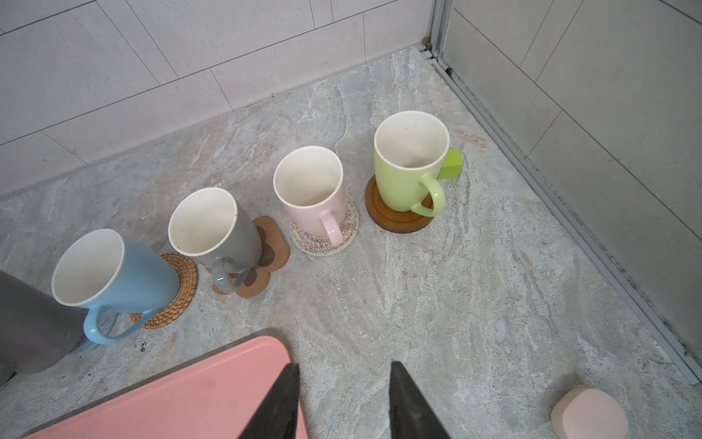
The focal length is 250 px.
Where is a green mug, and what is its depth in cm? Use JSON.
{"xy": [411, 159], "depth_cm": 34.2}
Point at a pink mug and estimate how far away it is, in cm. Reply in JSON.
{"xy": [309, 190], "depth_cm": 33.6}
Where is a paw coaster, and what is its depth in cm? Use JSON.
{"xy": [271, 250], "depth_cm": 36.7}
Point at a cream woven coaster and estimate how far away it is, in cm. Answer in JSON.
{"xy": [317, 244], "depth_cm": 36.2}
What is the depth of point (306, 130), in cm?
46.3
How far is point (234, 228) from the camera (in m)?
0.268
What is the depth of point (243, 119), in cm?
49.9
